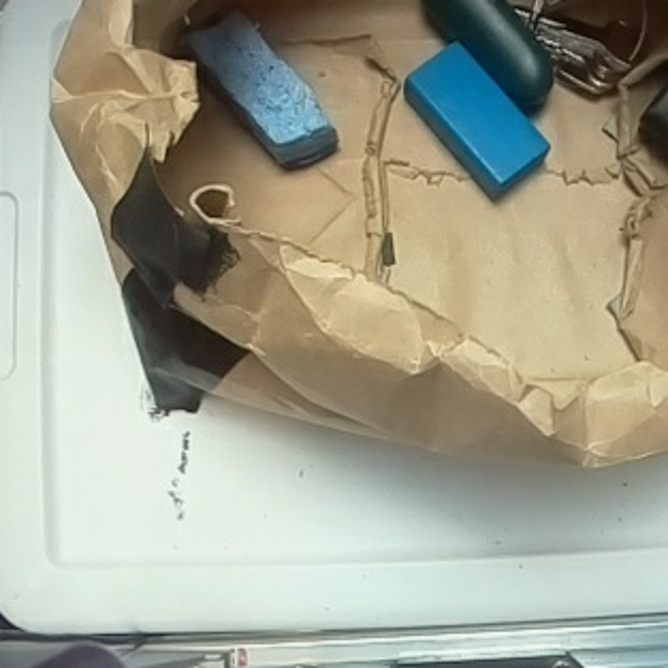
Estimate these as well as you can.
What's the span of the blue sponge along its longest direction? (in cm)
=> ~6.9 centimeters.
Estimate the blue sponge's real width, not how big it looks in the image. (in cm)
=> ~2.9 centimeters.
How far into the scene is the white lid, counting from the camera? (in cm)
=> ~29.0 centimeters.
What depth would a depth sensor at the camera report for the dark teal oval case? (in cm)
=> ~27.8 centimeters.
